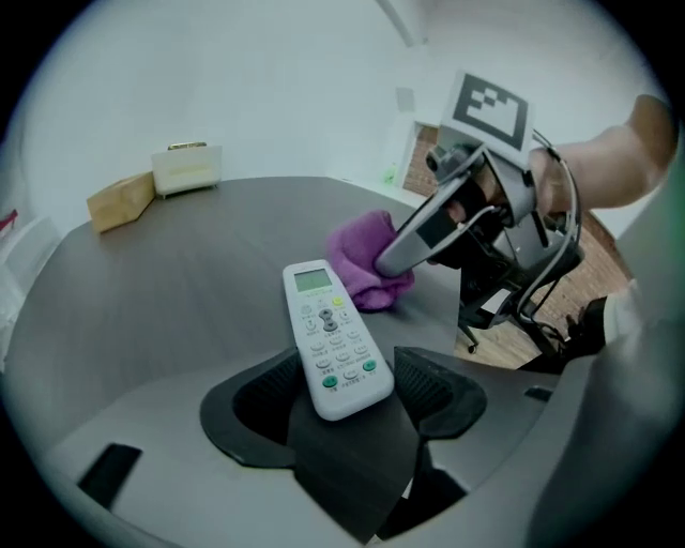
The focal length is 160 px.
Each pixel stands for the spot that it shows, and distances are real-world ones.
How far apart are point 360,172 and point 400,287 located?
1.204m

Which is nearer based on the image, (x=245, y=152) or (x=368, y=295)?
(x=368, y=295)

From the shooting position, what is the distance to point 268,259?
181mm

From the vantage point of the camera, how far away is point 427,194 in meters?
1.362

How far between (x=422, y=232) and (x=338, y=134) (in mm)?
1012

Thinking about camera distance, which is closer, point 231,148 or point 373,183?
point 231,148

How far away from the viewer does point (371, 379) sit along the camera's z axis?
77mm

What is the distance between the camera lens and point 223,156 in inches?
17.08

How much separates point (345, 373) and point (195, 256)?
213 mm

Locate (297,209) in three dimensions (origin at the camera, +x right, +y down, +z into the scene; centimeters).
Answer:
(-10.6, -13.9, 33.6)

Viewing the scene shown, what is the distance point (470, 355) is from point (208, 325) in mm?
1341

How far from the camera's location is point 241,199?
33.7 cm

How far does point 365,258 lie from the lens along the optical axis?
143 millimetres

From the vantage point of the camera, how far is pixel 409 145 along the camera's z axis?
119.6 cm

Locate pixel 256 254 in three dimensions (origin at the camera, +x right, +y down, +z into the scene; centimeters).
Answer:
(-11.0, -2.2, 18.5)

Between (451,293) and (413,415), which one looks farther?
(451,293)

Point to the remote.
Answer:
[328, 332]

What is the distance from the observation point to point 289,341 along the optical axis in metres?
0.111
